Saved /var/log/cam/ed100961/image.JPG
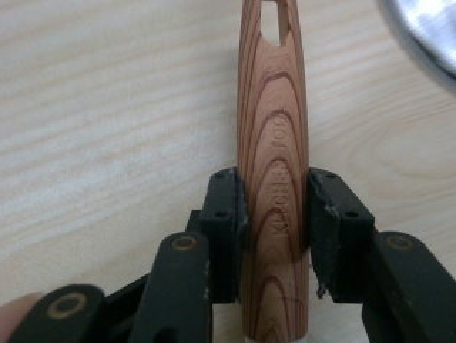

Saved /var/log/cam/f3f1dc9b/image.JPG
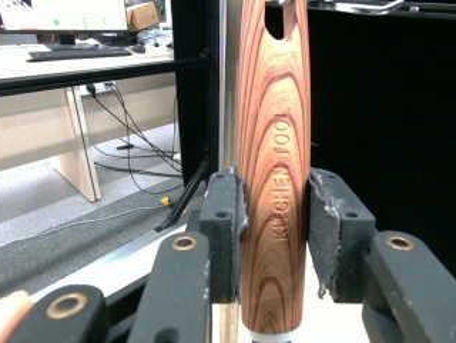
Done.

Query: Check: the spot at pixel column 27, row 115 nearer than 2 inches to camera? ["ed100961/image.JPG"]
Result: No
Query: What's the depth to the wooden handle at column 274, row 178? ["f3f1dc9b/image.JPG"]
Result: 4.0 inches
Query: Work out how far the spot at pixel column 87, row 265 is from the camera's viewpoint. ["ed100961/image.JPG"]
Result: 4.8 inches
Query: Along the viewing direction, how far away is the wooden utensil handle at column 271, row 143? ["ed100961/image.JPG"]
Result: 3.6 inches
